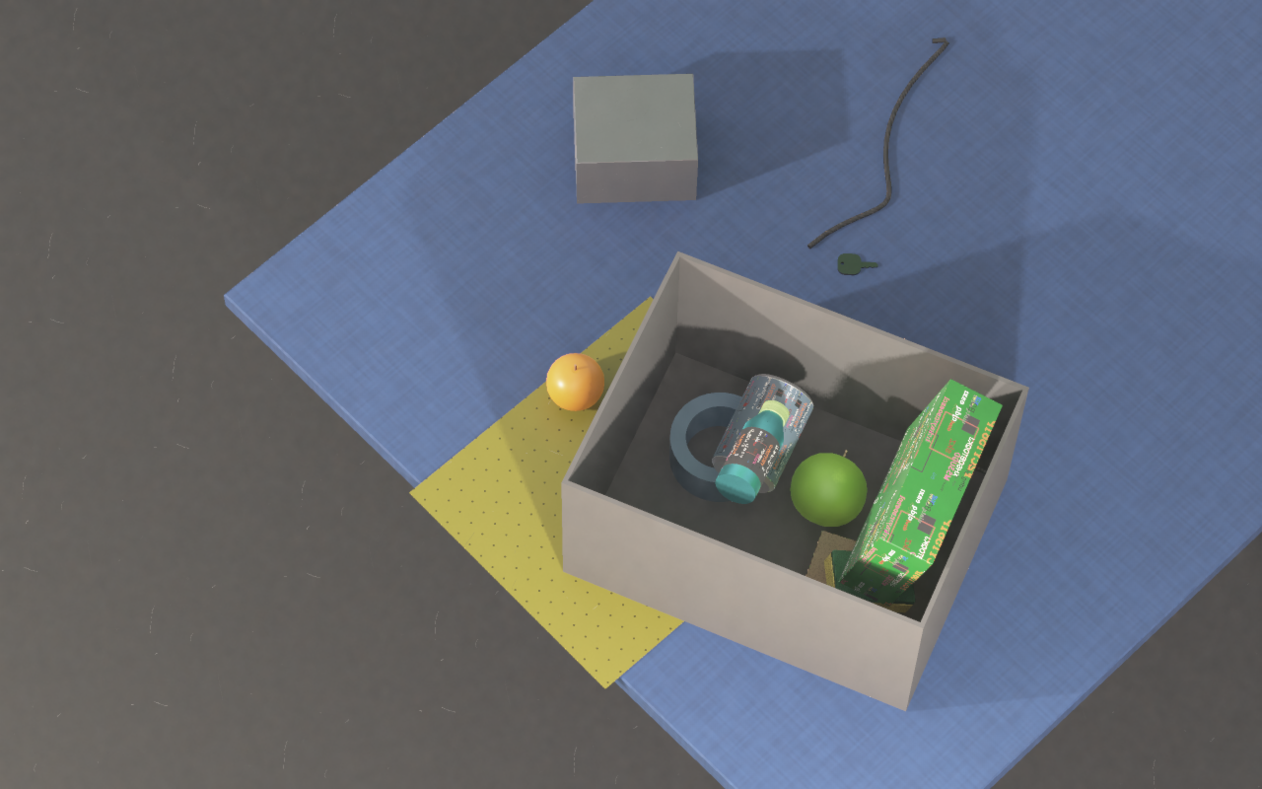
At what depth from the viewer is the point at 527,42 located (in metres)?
4.940

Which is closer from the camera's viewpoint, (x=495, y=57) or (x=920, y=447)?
(x=920, y=447)

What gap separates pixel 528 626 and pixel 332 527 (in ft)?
0.964

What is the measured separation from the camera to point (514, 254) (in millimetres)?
3992

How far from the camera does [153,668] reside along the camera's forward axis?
4.498 metres

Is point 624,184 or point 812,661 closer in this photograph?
point 812,661

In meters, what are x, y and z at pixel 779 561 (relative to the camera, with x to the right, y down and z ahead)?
(0.161, 0.181, 3.814)

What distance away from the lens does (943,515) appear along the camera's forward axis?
3.574 metres

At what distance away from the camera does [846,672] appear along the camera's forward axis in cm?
371.7

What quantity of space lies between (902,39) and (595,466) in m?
0.726

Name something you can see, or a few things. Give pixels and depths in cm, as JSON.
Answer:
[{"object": "key", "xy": [852, 264], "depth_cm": 398.7}]

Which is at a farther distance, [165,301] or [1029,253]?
[165,301]

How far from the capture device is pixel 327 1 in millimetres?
4969

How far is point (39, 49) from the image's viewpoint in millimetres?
4927

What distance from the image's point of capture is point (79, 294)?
15.577 feet

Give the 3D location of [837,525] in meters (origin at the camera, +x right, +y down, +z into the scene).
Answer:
(0.223, 0.141, 3.797)

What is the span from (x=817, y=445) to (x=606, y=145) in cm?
41.6

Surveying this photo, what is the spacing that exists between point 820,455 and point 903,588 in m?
0.219
